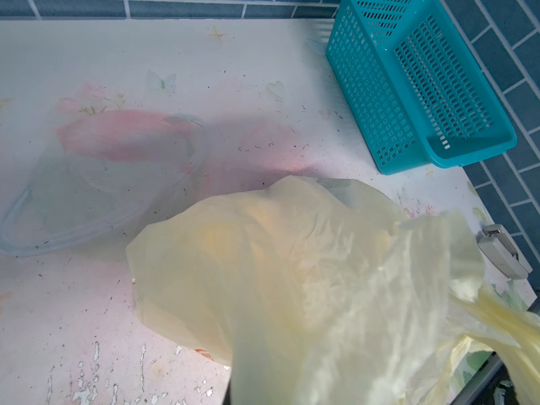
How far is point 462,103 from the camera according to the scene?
0.533 metres

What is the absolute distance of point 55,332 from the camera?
20.6 centimetres

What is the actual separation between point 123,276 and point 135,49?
0.319 meters

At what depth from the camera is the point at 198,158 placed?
1.081ft

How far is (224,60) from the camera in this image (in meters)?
0.411

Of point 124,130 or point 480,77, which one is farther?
point 480,77

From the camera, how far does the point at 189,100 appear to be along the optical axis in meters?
0.356

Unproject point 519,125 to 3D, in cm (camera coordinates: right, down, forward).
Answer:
(52.8, -15.2, 54.8)

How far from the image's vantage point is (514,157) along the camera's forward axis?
557mm

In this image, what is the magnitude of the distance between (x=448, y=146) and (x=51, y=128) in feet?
2.373

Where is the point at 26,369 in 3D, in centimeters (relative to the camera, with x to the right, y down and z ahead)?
(-23.8, 15.1, 18.9)

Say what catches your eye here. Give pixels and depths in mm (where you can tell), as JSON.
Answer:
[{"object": "teal perforated basket", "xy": [418, 88], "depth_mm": 593}, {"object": "plastic bag", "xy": [302, 280]}]

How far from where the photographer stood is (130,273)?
24.9 centimetres

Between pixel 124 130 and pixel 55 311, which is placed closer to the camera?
pixel 55 311

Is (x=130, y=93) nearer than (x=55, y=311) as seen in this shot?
No

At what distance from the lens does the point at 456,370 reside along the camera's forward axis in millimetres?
387

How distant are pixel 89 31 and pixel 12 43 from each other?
93mm

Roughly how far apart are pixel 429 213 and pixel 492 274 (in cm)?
18.8
